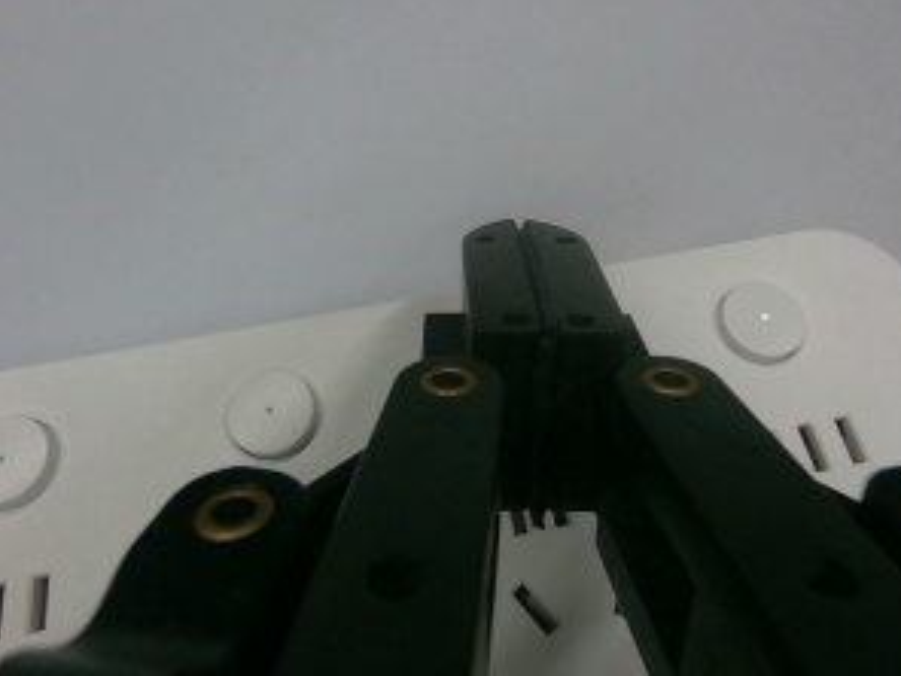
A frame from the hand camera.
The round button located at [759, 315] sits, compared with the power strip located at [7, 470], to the right in the photo.
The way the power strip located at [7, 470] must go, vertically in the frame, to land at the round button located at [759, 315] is up.
